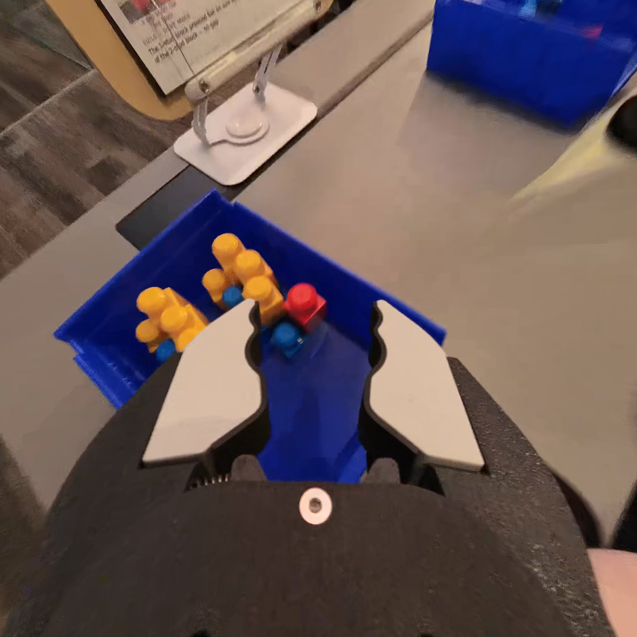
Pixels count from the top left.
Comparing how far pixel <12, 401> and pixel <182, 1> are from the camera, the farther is pixel <12, 401>.
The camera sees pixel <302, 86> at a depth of 50.1 cm.
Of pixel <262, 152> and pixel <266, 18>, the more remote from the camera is pixel <262, 152>.
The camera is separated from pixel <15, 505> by 97.3 cm.
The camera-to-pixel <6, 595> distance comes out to 87.3 cm.
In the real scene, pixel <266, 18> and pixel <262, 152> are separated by 15.3 cm, point to point.
